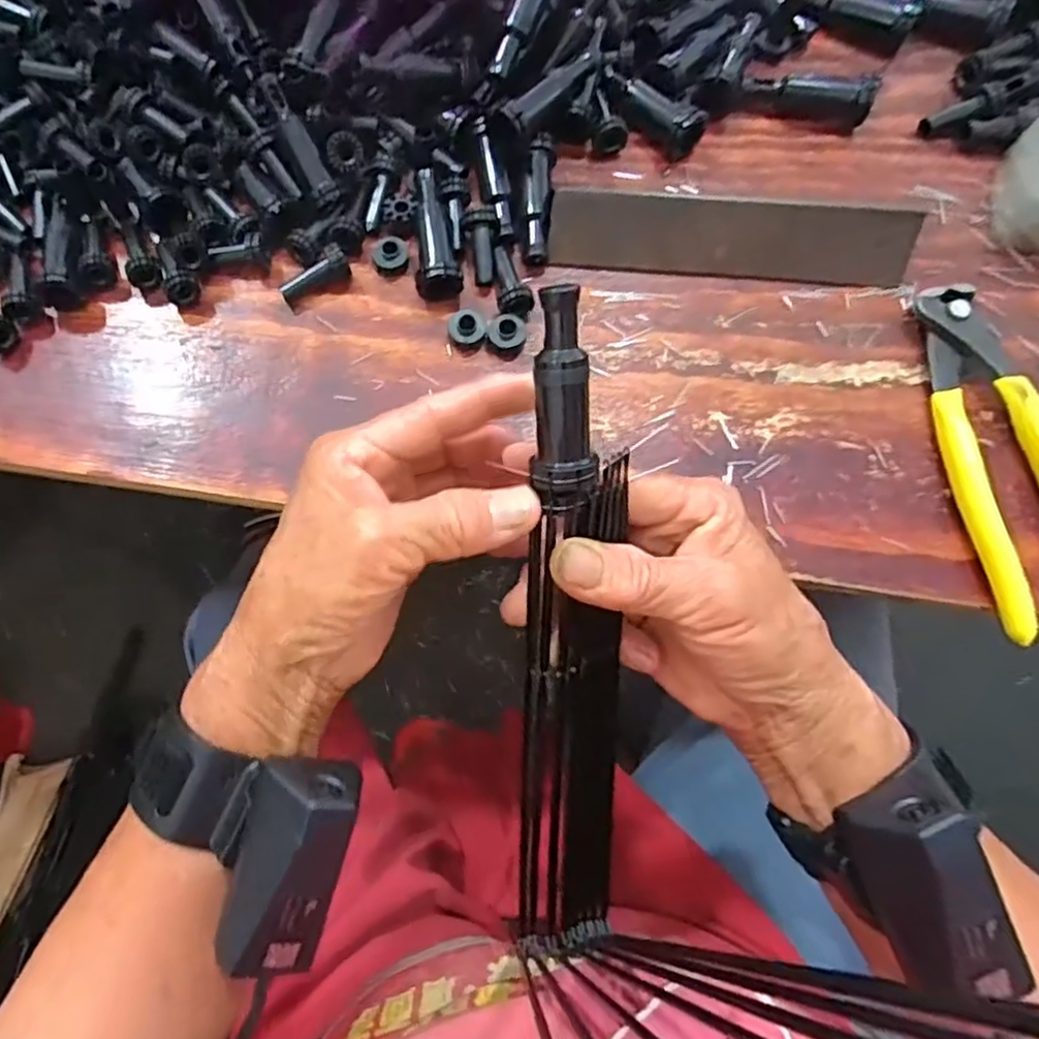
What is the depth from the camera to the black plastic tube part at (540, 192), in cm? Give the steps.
Opposite edges: (540, 134), (536, 267)
Actual size across the line of sight ≈ 6.9 cm
Size in pixels = √((540 - 536)² + (267 - 134)²) = 133 px
Focal length ≈ 690 px
Distance from the camera = focal length · actual size / size in pixels = 690 · 6.9 / 133 = 35.8 cm
